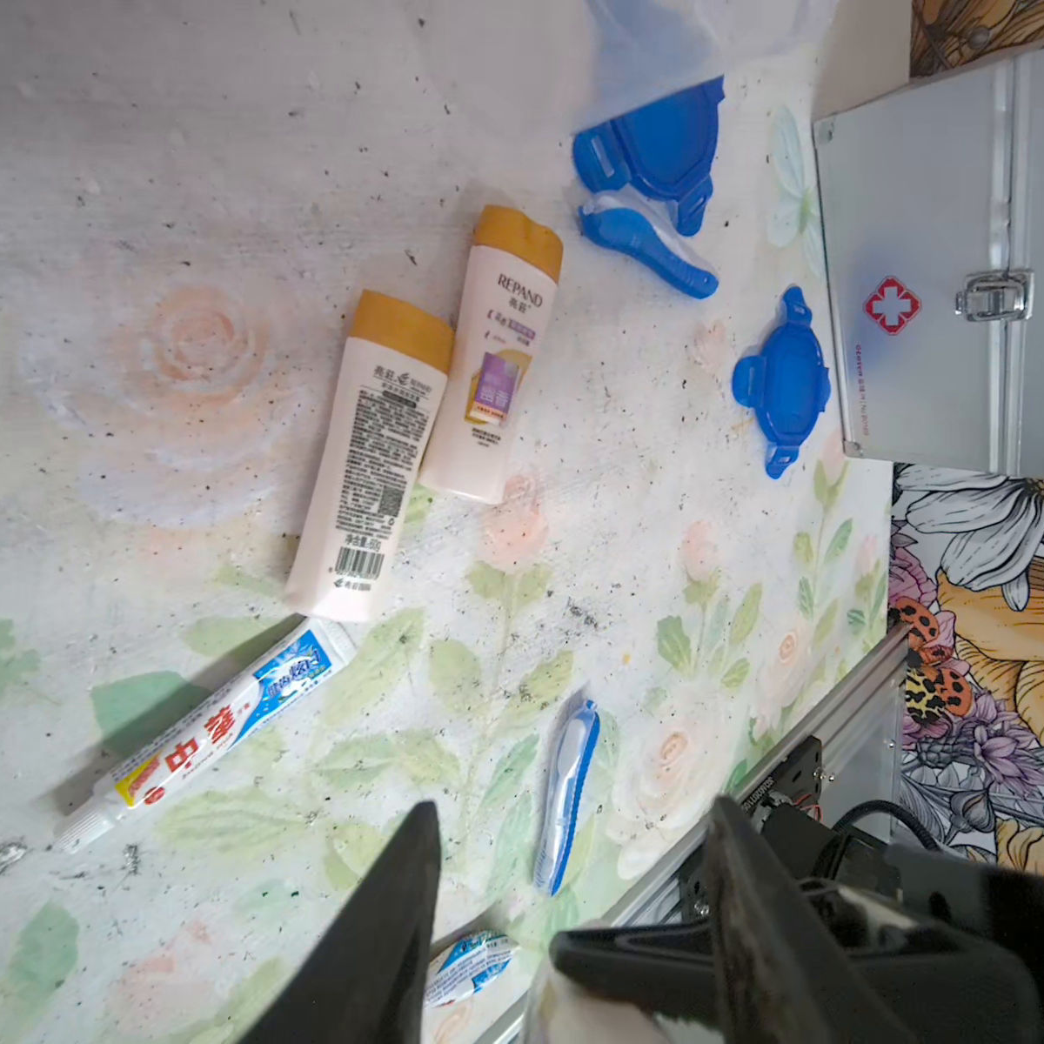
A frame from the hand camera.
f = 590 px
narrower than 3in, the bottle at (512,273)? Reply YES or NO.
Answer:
YES
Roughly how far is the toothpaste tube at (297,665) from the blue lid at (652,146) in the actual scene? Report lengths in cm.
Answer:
Estimated: 29.4cm.
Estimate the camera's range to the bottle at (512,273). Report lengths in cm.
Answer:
Roughly 25.4cm from the viewpoint.
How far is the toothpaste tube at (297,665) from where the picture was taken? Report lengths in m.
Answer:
Approximately 0.235m.
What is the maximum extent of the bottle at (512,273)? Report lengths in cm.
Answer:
Approximately 11.8cm.
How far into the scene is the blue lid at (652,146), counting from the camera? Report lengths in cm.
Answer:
I'd say 31.2cm.
